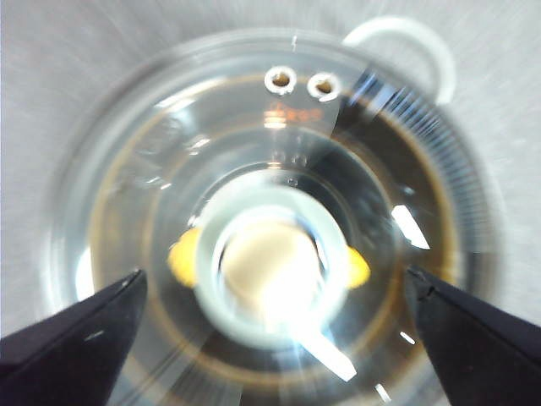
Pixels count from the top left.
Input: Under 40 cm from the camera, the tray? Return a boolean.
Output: I'd need a view that shows the tray, and this one doesn't.
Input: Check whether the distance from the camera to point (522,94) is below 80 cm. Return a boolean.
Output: True
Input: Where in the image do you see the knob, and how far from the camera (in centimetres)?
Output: (271,271), 15.3 cm
